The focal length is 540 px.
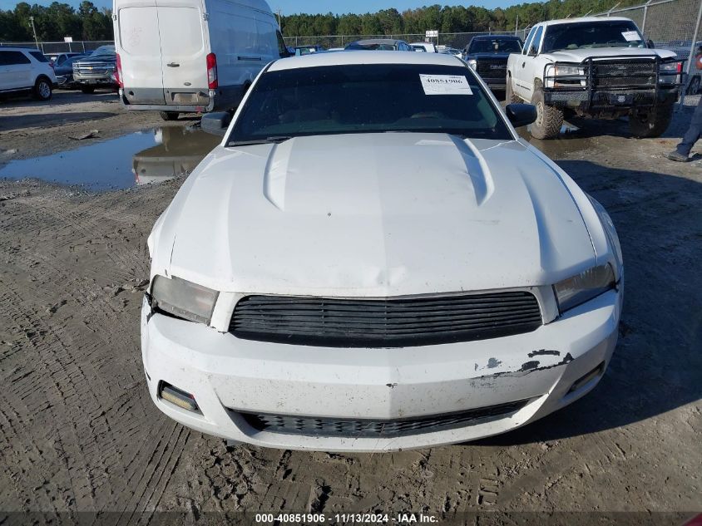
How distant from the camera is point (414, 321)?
191 cm

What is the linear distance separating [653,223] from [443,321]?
387 cm

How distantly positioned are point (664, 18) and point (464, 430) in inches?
676

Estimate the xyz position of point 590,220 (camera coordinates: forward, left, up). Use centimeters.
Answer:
(227, -101, 18)

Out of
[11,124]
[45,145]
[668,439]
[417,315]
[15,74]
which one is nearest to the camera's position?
[417,315]

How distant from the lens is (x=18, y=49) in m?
18.1

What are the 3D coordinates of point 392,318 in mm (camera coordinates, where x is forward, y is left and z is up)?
(1906, -146, -198)

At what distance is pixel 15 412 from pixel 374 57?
307 cm

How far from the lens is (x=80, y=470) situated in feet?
7.41

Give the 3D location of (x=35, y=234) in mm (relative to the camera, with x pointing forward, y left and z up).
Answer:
(5060, 2975, 267)

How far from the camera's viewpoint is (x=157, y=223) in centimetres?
262

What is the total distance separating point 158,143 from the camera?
387 inches

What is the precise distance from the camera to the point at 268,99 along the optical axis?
3.55m

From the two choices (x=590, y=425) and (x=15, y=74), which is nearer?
(x=590, y=425)

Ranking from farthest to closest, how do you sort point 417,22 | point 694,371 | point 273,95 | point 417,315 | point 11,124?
1. point 417,22
2. point 11,124
3. point 273,95
4. point 694,371
5. point 417,315

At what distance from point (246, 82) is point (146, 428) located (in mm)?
10763

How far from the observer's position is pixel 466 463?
2.28 metres

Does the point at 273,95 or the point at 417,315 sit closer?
the point at 417,315

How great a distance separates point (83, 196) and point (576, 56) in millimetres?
7424

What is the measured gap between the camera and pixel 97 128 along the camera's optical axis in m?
11.7

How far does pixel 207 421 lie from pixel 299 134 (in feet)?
6.16

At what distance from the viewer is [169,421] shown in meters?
2.55

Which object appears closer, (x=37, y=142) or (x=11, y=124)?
(x=37, y=142)
